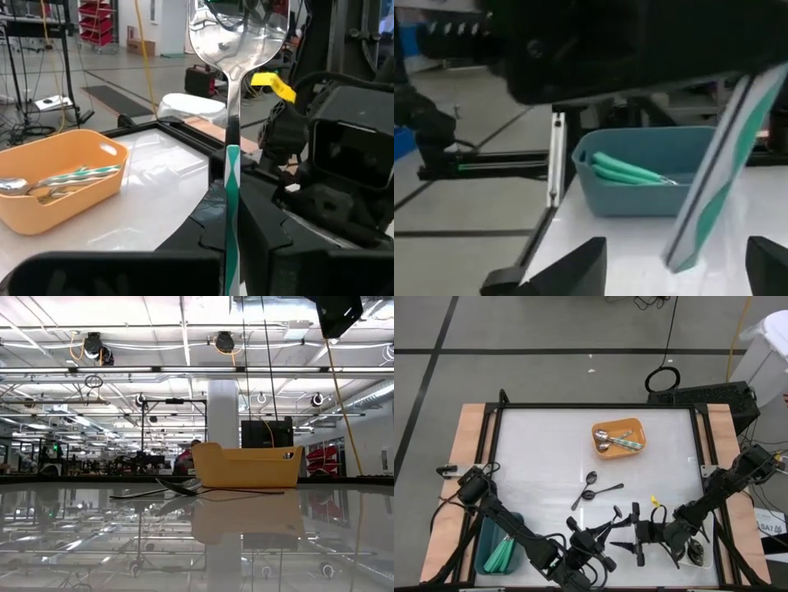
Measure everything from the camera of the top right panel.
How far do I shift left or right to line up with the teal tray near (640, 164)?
left by 1.4 cm

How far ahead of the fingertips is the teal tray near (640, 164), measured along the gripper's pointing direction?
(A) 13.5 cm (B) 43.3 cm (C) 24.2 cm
B

